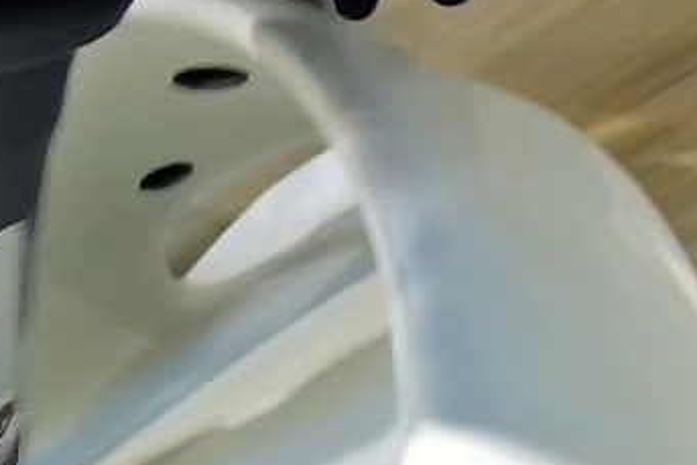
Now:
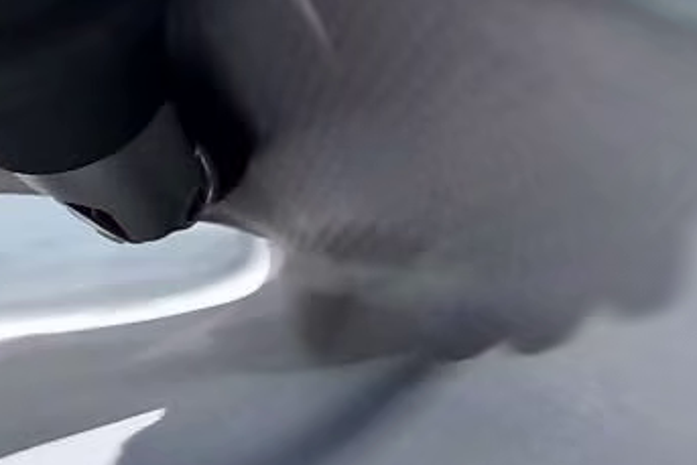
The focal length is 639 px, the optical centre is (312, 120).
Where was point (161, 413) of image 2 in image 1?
out of view
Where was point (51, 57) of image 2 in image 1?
on the gripper
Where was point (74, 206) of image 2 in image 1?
on the gripper
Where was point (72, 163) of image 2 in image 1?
on the gripper
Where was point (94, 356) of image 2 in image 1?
out of view
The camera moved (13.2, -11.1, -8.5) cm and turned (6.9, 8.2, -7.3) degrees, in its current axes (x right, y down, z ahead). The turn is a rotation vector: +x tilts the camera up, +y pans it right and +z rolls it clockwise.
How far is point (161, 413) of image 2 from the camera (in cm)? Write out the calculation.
Same point in image 1: out of view, so can't triangulate
Depth by eye ≈ 12.3 cm
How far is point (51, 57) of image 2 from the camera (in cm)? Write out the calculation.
Same point in image 1: it moves with the camera, so can't triangulate
Depth by eye ≈ 6.7 cm
